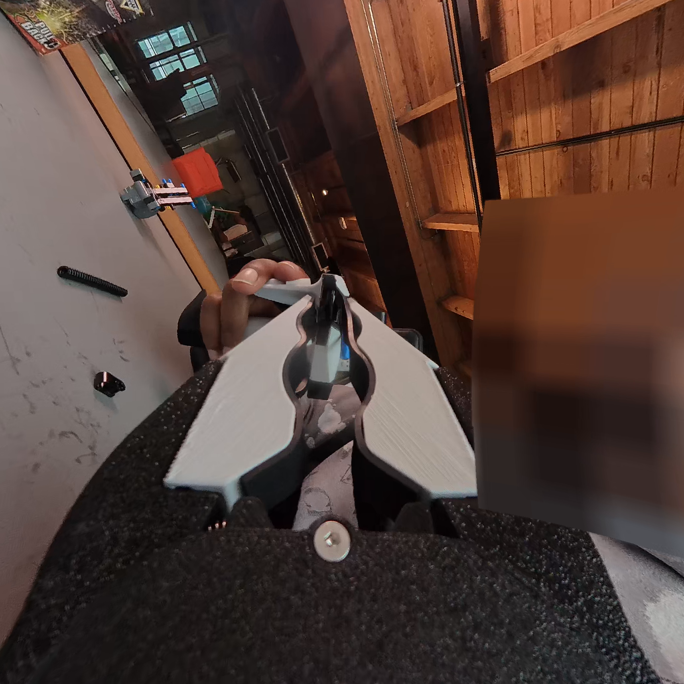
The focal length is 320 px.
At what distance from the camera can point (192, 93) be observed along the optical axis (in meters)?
4.60

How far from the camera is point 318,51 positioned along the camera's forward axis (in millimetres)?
3626

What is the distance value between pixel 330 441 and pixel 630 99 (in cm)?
301.1

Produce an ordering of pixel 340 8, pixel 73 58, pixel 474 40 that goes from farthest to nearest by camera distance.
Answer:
pixel 340 8 > pixel 474 40 > pixel 73 58

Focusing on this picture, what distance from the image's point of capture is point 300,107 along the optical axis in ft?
15.37

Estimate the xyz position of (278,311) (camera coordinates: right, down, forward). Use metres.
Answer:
(-0.050, -0.023, 0.249)

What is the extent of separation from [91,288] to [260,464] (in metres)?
0.23

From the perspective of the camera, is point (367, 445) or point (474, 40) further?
point (474, 40)

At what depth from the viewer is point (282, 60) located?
429.8 centimetres

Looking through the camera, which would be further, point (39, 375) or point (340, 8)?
point (340, 8)

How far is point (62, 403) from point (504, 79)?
3768 millimetres

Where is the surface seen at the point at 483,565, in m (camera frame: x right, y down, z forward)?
(0.022, 0.034, 0.051)

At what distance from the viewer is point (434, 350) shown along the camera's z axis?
16.186 ft

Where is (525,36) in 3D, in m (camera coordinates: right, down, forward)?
(1.389, -2.313, 2.442)

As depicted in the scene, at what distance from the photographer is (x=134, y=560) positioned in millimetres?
52

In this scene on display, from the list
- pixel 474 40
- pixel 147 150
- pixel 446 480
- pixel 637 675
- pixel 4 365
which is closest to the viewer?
pixel 637 675

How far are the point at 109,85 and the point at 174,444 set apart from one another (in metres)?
0.81

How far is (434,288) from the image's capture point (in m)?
4.74

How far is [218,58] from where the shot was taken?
15.019 ft

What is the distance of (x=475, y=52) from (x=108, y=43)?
3280mm

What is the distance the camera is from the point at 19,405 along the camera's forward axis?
0.12 meters

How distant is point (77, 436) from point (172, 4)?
5.97 meters

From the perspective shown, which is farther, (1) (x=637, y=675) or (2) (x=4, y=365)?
(2) (x=4, y=365)
